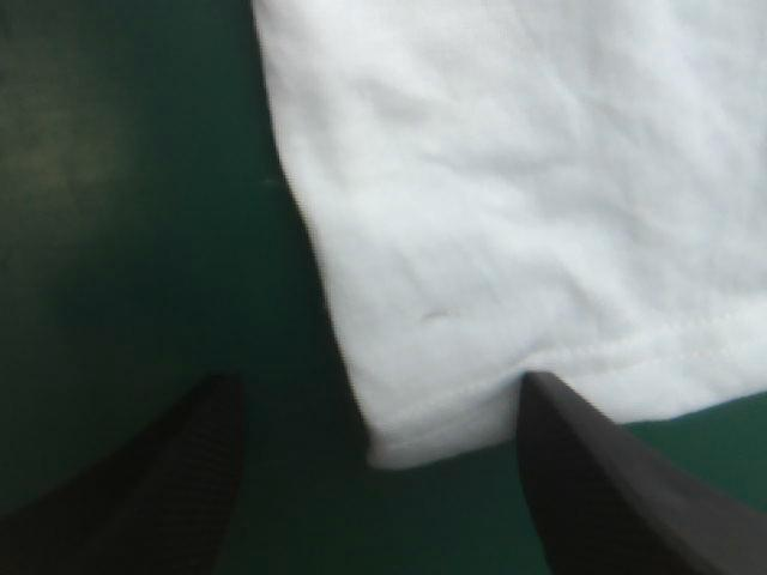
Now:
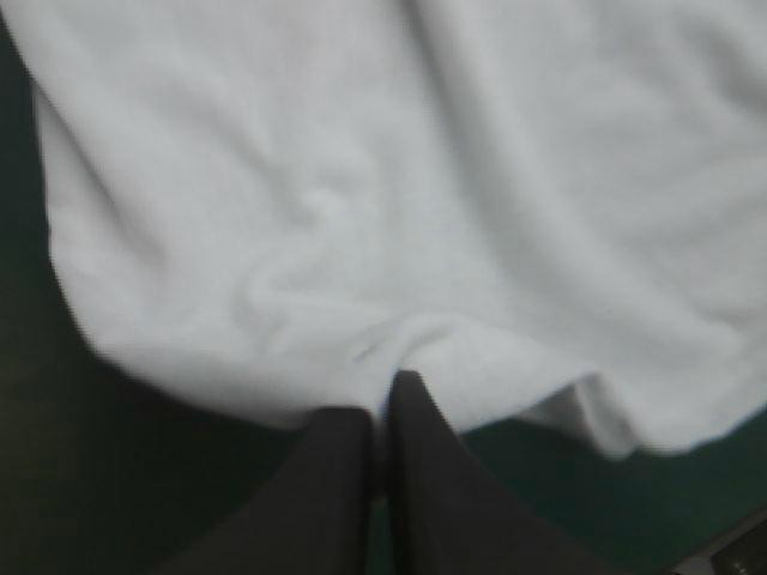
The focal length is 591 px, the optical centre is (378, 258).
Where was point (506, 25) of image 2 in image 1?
out of view
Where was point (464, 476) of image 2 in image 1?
on the gripper
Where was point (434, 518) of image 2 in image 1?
on the gripper
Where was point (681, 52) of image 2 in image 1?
out of view
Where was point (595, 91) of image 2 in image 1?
out of view
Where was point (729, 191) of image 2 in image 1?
out of view
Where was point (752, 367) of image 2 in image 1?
out of view
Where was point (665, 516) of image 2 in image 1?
out of view
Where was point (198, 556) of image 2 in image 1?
on the gripper
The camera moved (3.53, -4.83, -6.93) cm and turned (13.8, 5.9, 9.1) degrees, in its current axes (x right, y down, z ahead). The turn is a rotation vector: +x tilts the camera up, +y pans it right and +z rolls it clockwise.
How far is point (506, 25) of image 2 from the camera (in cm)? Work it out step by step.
Match in image 1: out of view, so can't triangulate
Depth ≈ 17.0 cm
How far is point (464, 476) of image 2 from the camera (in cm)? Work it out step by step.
Match in image 1: it moves with the camera, so can't triangulate
Depth ≈ 7.9 cm
